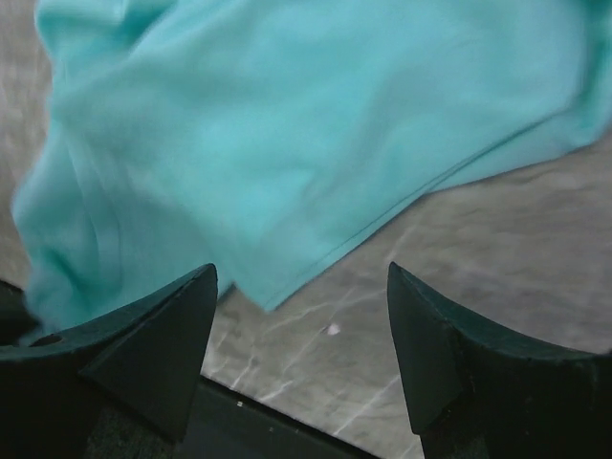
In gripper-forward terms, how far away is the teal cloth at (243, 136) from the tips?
3.7 inches
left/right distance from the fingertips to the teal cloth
left 1.4 inches
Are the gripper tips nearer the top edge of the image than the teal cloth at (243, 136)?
no
